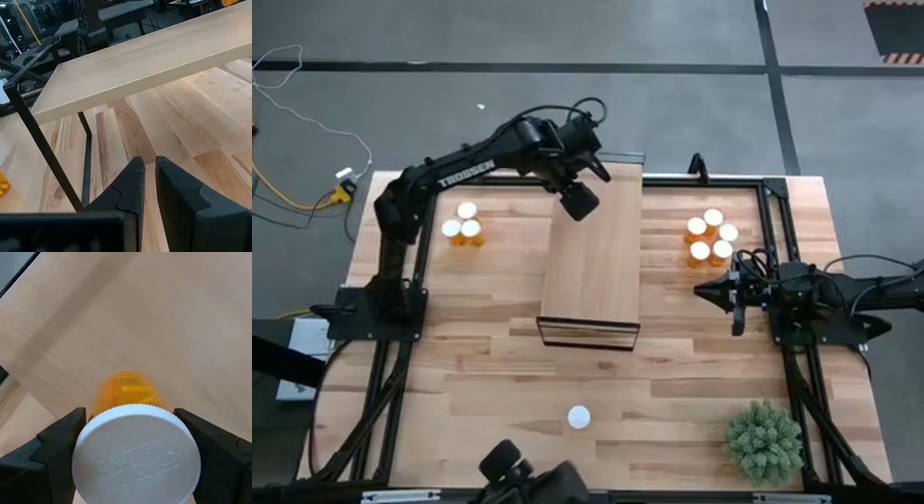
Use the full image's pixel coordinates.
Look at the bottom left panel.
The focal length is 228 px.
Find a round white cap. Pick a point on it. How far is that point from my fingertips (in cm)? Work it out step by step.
Where the fingertips would meet: at (133, 419), depth ≈ 11.0 cm
Round white cap: at (136, 455), depth ≈ 7.5 cm
Ahead = object depth - fingertip depth = 7.5 - 11.0 = -3.5 cm
Right of the fingertips ≈ -0.2 cm
Down from the fingertips ≈ 0.6 cm
Straight-line distance = sqrt(ahead^2 + right^2 + down^2) = sqrt((-3.5)^2 + (-0.2)^2 + 0.6^2) = 3.6 cm
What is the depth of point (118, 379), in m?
0.14
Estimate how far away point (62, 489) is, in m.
0.07
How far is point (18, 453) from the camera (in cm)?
6.3
